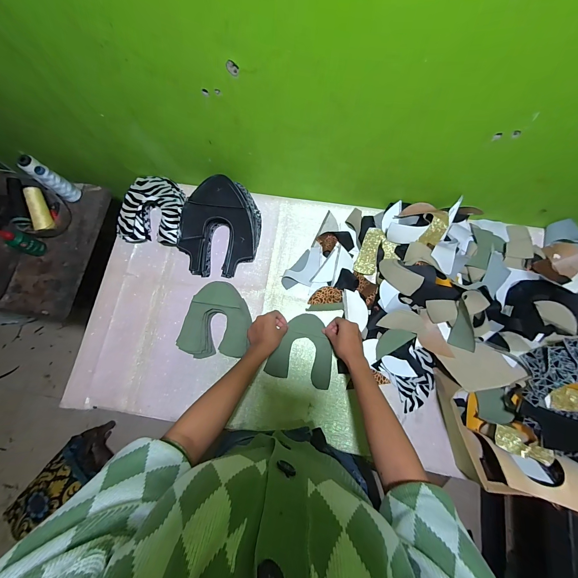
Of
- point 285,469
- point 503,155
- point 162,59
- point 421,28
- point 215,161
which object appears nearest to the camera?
point 285,469

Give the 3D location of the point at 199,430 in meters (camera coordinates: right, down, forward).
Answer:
(-0.130, 0.206, 0.395)

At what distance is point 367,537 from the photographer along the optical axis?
0.756 feet

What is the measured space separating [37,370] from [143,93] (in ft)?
5.313

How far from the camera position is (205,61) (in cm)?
43.3

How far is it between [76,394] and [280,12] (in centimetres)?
84.1

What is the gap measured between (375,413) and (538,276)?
50.0 cm

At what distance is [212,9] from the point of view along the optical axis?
1.190ft

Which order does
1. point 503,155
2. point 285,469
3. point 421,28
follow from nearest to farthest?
point 285,469
point 421,28
point 503,155

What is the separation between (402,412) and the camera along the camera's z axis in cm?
61.5

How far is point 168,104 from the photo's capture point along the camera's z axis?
52.6cm

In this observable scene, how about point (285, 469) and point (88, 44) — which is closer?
point (285, 469)

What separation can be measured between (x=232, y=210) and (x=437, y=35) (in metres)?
0.478

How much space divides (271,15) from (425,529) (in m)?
0.645

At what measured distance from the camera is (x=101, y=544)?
19.1 centimetres

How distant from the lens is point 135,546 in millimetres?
198

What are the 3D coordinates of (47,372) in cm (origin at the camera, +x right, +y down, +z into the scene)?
(-125.0, 43.3, 140.9)

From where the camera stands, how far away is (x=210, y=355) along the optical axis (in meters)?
0.660

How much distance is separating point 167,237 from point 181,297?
0.160 m

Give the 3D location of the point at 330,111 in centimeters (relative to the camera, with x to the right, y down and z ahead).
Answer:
(7.6, -32.3, 49.4)

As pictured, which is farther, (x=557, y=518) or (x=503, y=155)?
(x=557, y=518)

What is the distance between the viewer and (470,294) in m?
0.584
